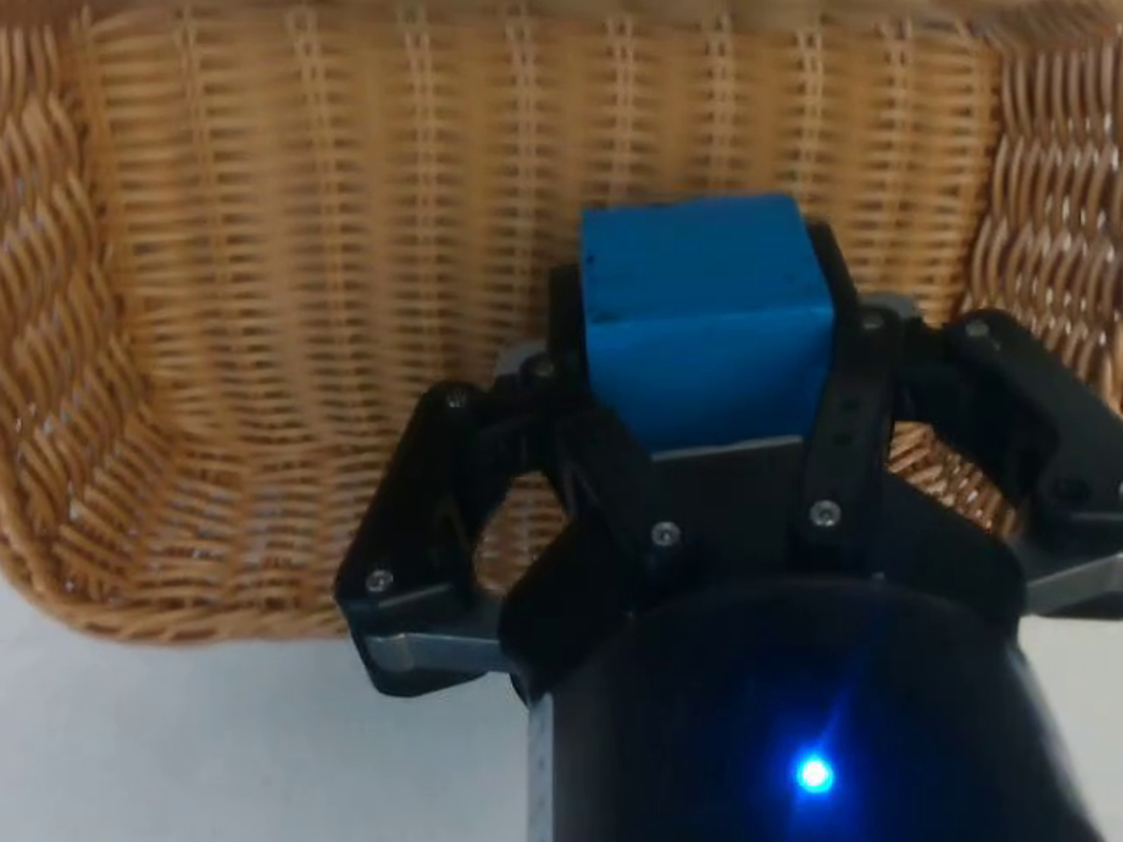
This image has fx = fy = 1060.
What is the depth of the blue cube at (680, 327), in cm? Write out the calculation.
Actual span ≈ 4.2 cm
Edge pixels: (585, 337), (833, 312)
Span in pixels = √((833 − 585)² + (337 − 312)²) = 249 px
Distance = focal length × actual span / span in pixels = 1060 × 4.2 / 249 = 17.9 cm
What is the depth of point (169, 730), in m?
0.403
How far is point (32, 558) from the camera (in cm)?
28.0
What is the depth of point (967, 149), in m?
0.289
